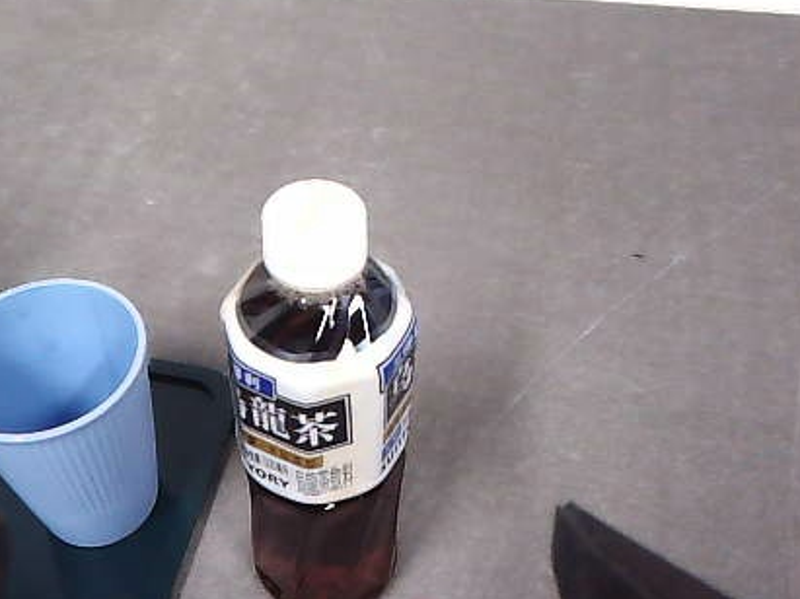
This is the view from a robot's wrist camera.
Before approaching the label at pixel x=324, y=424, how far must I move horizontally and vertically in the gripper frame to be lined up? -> 13 millimetres to the right; 55 millimetres down.
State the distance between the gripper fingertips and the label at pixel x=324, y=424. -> 150 millimetres.
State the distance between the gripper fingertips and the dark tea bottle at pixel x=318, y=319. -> 138 millimetres.
